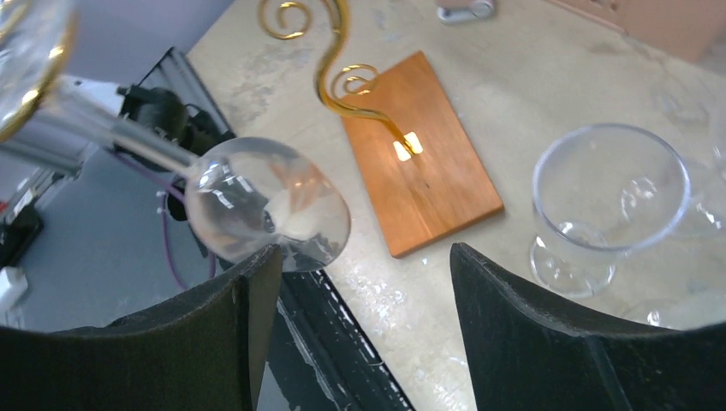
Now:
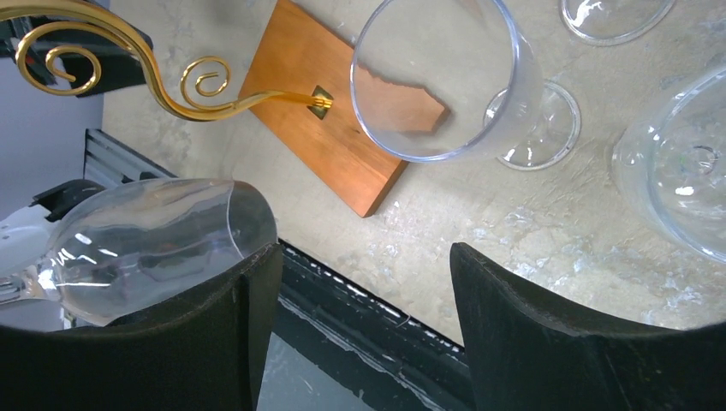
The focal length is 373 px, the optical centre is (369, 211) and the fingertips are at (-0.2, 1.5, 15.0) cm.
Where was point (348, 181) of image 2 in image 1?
[397, 220]
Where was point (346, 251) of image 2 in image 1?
[356, 276]
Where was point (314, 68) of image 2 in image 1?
[417, 118]
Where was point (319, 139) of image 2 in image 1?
[390, 173]
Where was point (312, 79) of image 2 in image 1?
[410, 124]
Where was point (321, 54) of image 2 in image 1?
[430, 111]
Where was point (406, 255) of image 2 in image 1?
[409, 307]
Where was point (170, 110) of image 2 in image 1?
[317, 88]
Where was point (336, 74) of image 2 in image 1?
[434, 133]
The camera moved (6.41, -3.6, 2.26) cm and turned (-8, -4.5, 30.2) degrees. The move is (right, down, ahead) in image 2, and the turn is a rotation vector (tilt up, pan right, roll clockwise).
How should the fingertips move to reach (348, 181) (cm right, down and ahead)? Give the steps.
Same point in image 1: (397, 220)
Lens distortion: small
Without the rotation = (397, 220) rotated by (8, 4.5, -30.2) degrees = (413, 147)
Parallax in x = 413 - 348 = 65 px
Pixels from centre = 413 - 369 = 44 px
Depth = (focal length · move right - pixels from centre · move ahead) / parallax = (373 · 6.41 - 44 · 2.26) / 65 = (2390.93 - 99.44) / 65 = 2291.49 / 65 = 35.3 cm
Right of the camera = (x - centre x) · depth / focal length = (348 - 369) · 35.3 / 373 = -2.0 cm
Down from the camera = (y - centre y) · depth / focal length = (181 - 211) · 35.3 / 373 = -2.8 cm
Offset = (right, down, depth) - fingertips = (-2.0, -2.8, 35.3) - (-0.2, 1.5, 15.0) = (-1.8, -4.3, 20.3) cm
If I closed now, would that point be between the fingertips? no
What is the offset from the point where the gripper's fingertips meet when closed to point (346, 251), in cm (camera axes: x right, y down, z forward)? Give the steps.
Same point in image 1: (356, 276)
Lens distortion: small
Without the rotation = (356, 276) rotated by (8, 4.5, -30.2) degrees = (405, 216)
Parallax in x = 405 - 346 = 59 px
Pixels from centre = 405 - 369 = 36 px
Depth = (focal length · move right - pixels from centre · move ahead) / parallax = (373 · 6.41 - 36 · 2.26) / 59 = (2390.93 - 81.36) / 59 = 2309.57 / 59 = 39.1 cm
Right of the camera = (x - centre x) · depth / focal length = (346 - 369) · 39.1 / 373 = -2.4 cm
Down from the camera = (y - centre y) · depth / focal length = (251 - 211) · 39.1 / 373 = 4.2 cm
Offset = (right, down, depth) - fingertips = (-2.4, 4.2, 39.1) - (-0.2, 1.5, 15.0) = (-2.2, 2.7, 24.1) cm
If I closed now, would that point be between the fingertips? no
